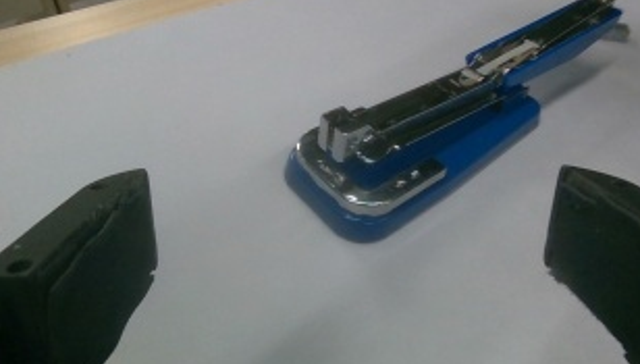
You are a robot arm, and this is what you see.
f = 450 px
In this image, the depth of the spot at 285,59 is roughly 27.2 cm.
In this image, the depth of the spot at 501,306 is roughly 16.3 cm.
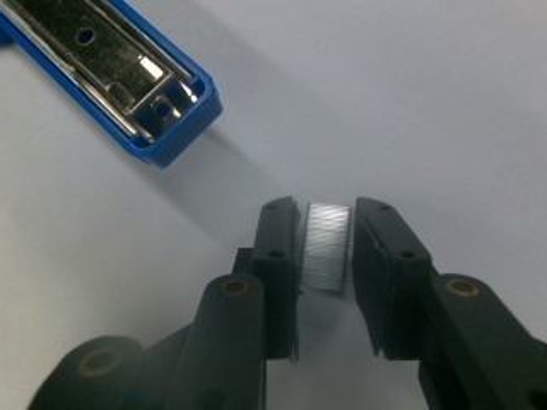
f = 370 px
In this image, the depth of the spot at 506,258 is roughly 10.7 cm.
In this image, the depth of the spot at 264,183 is roughly 11.7 cm.
